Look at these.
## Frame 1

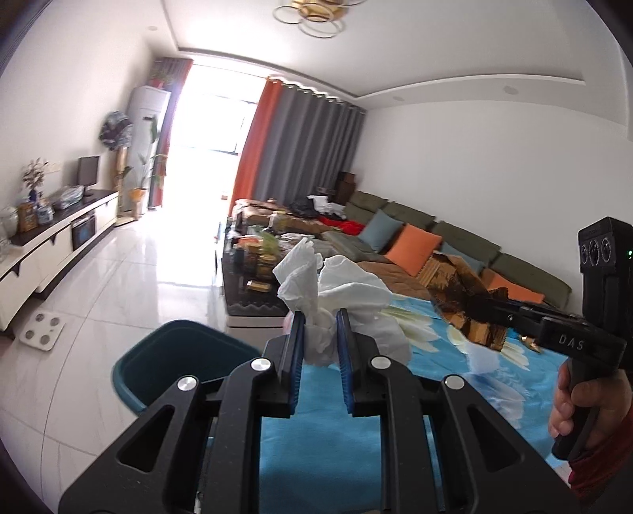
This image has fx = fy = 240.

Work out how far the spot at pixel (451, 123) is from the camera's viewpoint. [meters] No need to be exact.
2.2 m.
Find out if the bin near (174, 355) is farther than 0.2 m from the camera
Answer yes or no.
Yes.
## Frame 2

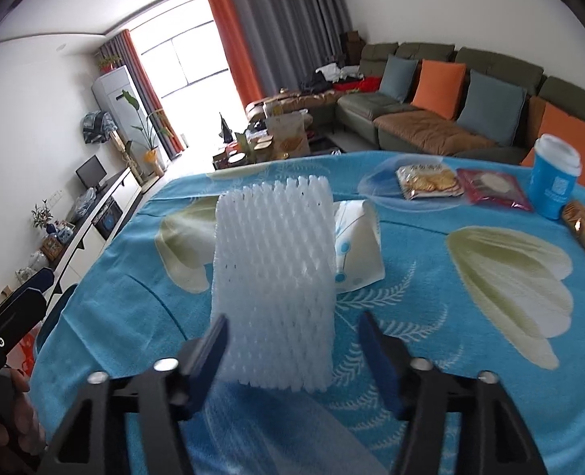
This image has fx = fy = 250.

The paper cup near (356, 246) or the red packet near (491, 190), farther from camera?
The red packet.
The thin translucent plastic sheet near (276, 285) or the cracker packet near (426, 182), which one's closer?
The thin translucent plastic sheet.
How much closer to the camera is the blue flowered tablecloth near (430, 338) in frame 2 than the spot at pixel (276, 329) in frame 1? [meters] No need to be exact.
0.8 m.
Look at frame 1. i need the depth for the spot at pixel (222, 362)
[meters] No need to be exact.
0.4 m.
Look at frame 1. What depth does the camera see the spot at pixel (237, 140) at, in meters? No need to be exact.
3.4 m.
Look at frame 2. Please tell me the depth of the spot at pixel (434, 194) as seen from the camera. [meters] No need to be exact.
0.2 m.
